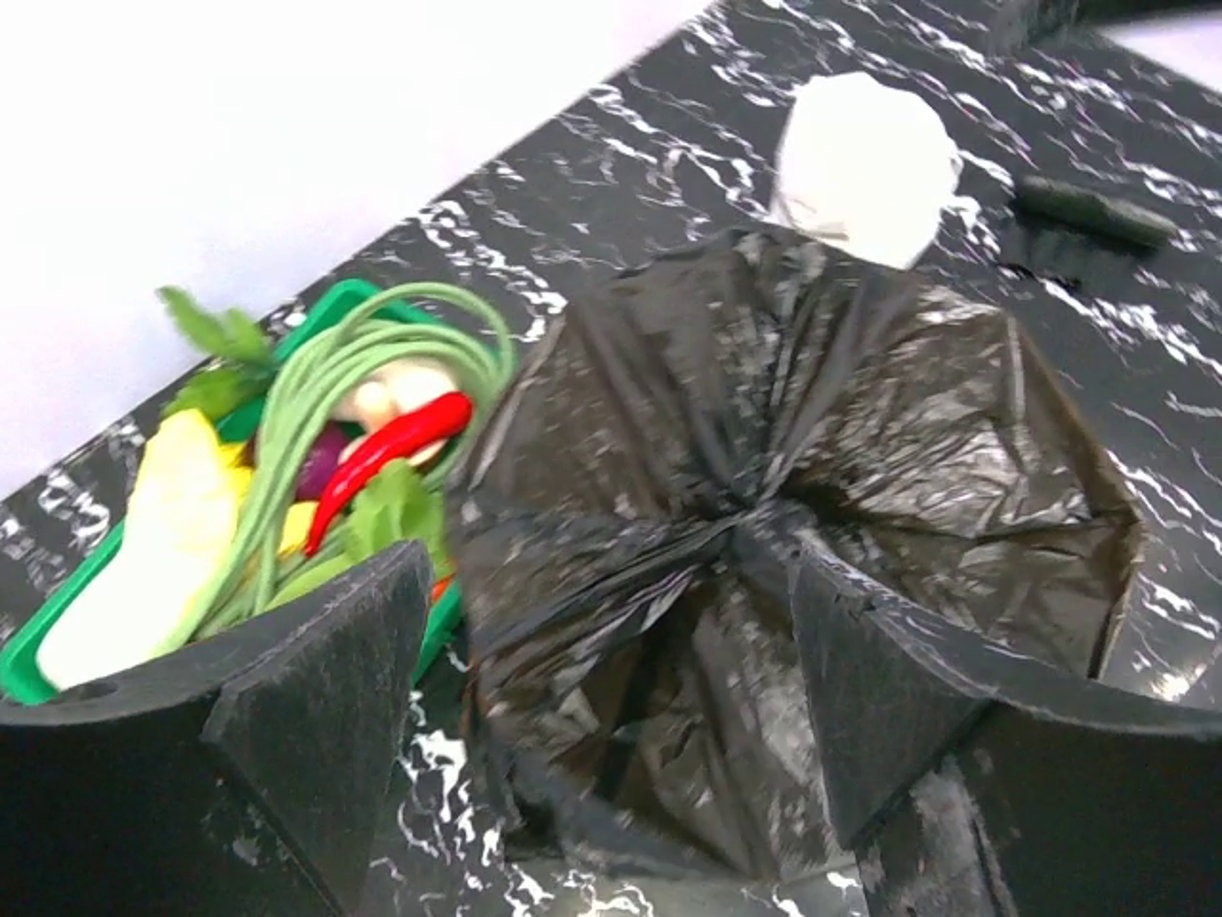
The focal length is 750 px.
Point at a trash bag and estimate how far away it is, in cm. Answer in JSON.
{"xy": [760, 396], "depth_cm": 25.3}
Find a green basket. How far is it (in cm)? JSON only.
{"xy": [23, 682], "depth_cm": 48.1}
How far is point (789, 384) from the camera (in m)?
0.253
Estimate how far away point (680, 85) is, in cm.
74.1
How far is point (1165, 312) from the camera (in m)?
0.581
